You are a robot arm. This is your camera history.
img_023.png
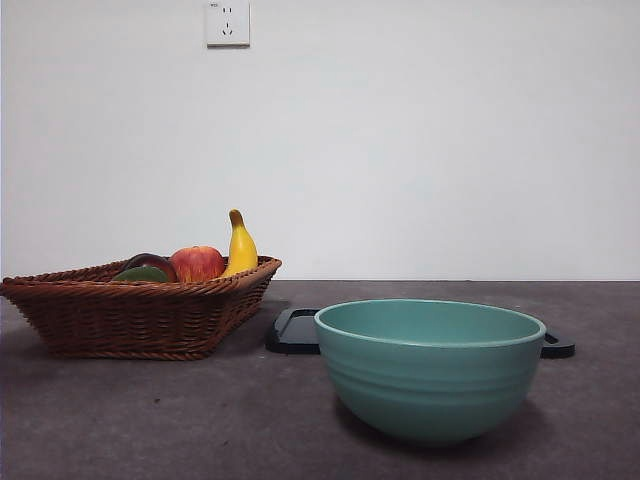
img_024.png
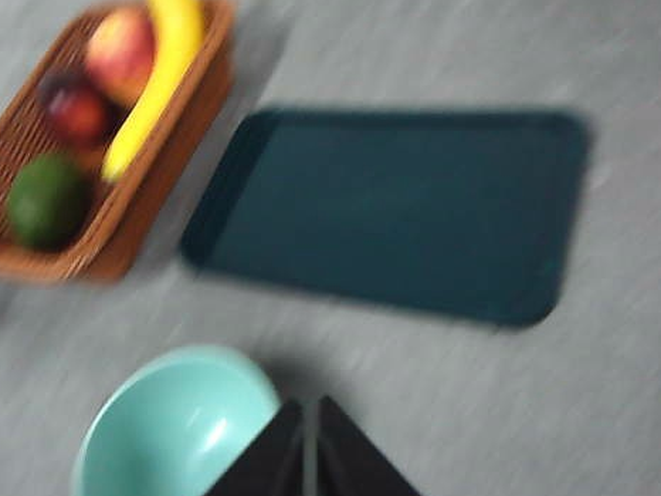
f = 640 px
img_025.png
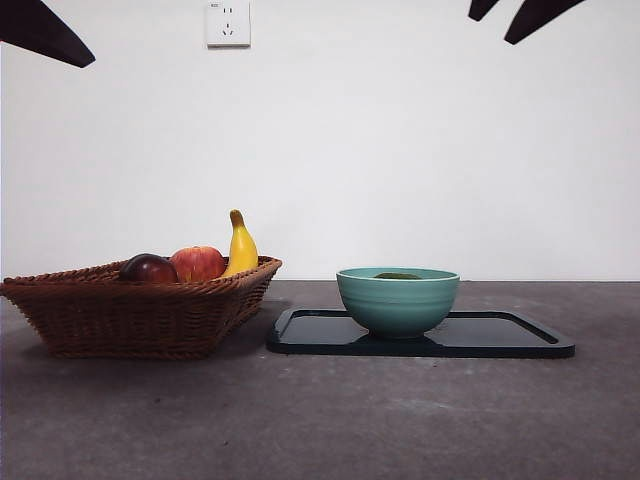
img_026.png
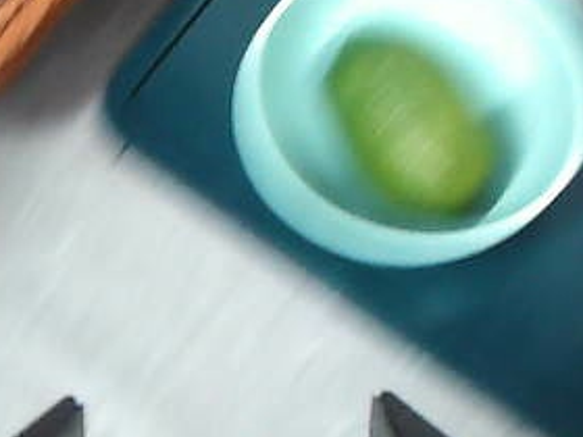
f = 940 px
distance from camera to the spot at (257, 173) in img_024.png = 495 mm
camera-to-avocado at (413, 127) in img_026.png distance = 329 mm
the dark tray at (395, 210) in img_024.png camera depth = 428 mm
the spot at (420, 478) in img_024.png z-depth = 332 mm
